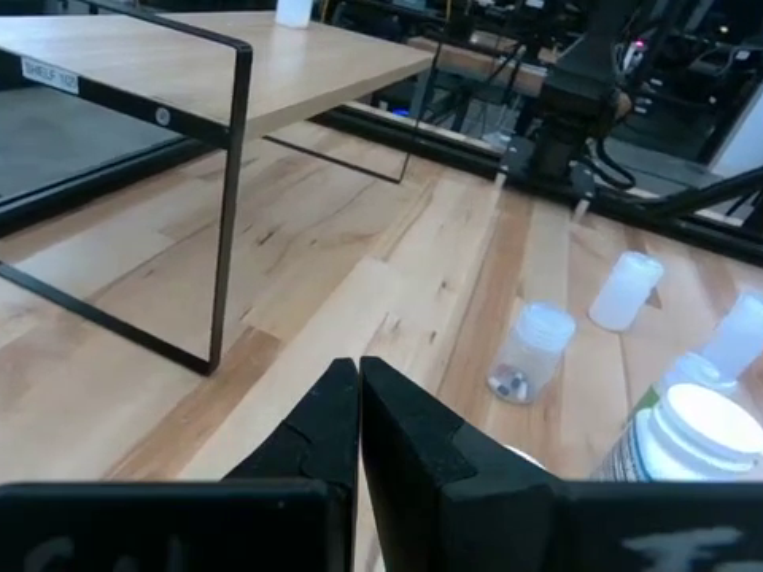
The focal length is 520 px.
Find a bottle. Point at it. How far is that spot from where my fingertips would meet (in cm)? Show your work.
Where the fingertips would meet: pixel (356, 381), depth ≈ 11.0 cm
Bottle: pixel (542, 332), depth ≈ 30.6 cm
Forward = object depth - fingertip depth = 30.6 - 11.0 = 19.6 cm
Right of the fingertips ≈ 13.0 cm
Down from the fingertips ≈ 0.5 cm
Distance = √(forward² + right² + down²) = √(19.6² + 13.0² + 0.5²) = 23.5 cm
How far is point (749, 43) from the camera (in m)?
1.707
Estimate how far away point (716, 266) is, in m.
0.600
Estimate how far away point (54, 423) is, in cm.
25.9
